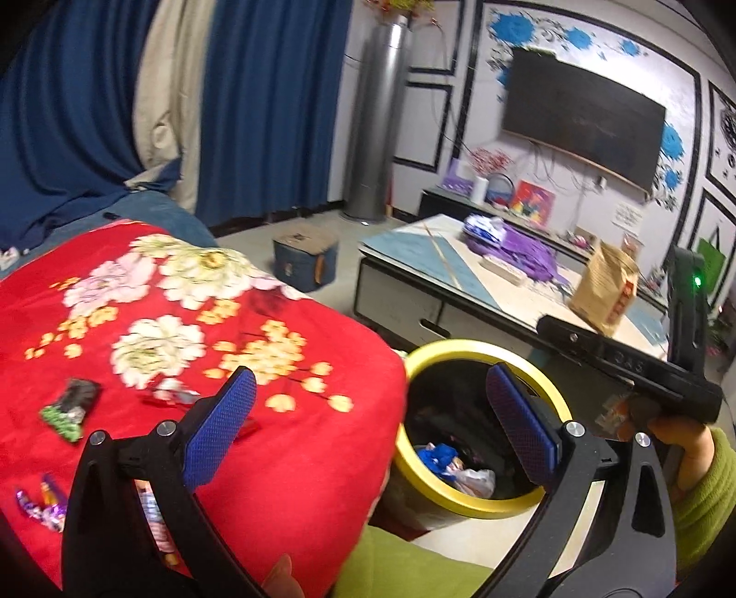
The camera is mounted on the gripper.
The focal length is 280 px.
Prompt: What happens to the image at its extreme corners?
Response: It turns black

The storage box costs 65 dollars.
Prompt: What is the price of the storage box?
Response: The storage box costs 65 dollars.

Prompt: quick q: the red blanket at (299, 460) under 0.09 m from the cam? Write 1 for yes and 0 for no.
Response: 0

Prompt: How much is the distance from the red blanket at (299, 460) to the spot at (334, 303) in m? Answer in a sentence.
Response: The distance is about 1.18 m.

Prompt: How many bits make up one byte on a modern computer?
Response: Eight bits

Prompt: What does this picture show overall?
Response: It shows a living room with a flowered red cover, a yellow-rimmed bin, a low table and a wall-mounted screen, seen past black gripper jaws with blue pads.

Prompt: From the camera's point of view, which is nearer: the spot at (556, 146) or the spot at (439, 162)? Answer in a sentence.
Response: The spot at (556, 146) is closer.

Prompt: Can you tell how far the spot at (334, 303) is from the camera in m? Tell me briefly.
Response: Around 1.34 m.

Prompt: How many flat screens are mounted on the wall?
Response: One

